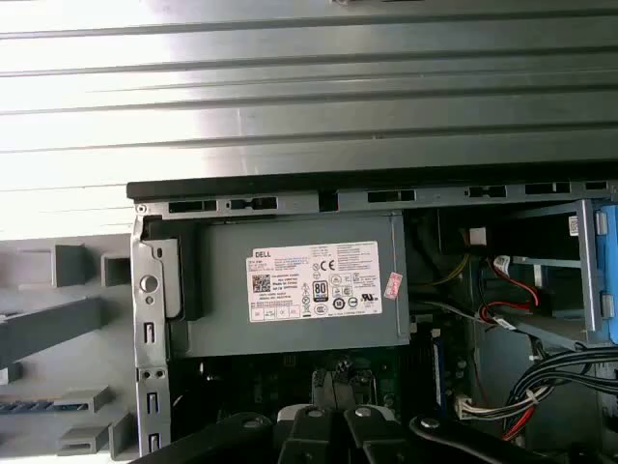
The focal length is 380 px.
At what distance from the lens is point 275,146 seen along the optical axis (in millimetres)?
383

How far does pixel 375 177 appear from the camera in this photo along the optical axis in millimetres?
214

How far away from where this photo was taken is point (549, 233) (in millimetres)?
260

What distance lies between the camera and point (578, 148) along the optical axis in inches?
15.12

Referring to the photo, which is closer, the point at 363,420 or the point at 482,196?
the point at 363,420

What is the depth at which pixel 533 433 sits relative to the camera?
0.381 metres

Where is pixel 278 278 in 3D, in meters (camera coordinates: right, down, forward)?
(-0.017, 0.024, 0.223)

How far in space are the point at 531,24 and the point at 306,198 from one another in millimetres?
352

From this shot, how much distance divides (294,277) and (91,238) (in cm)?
25.6

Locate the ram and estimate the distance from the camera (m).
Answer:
(43, 407), 0.355 m

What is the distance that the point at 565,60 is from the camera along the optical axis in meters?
0.389

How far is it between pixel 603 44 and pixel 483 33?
0.123 m

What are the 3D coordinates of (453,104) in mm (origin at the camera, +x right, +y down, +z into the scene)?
(148, -134, 386)

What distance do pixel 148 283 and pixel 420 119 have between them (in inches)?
11.97

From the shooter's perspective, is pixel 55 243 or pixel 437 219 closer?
pixel 437 219

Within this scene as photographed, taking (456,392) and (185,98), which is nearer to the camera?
(456,392)

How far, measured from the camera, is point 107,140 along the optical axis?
380 millimetres

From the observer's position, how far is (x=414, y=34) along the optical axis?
389 millimetres
